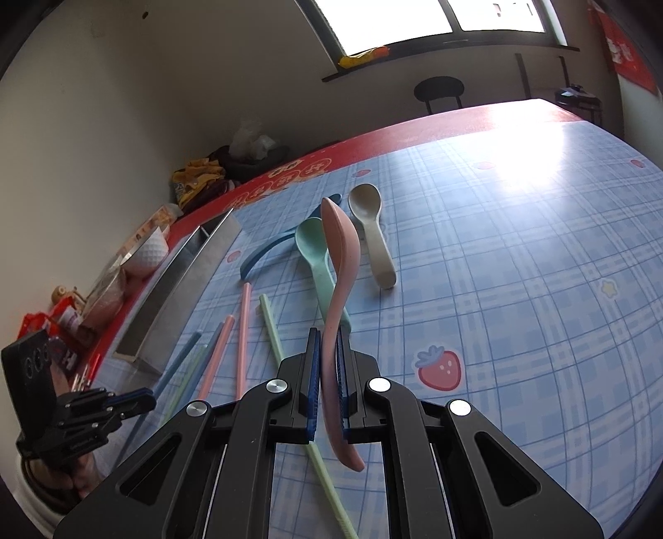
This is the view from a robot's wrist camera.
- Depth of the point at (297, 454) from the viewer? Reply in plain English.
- It's 12.0 centimeters away.
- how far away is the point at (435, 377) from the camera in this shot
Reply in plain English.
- Looks like 12.2 centimeters.
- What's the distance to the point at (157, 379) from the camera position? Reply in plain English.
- Maybe 22.3 centimeters.
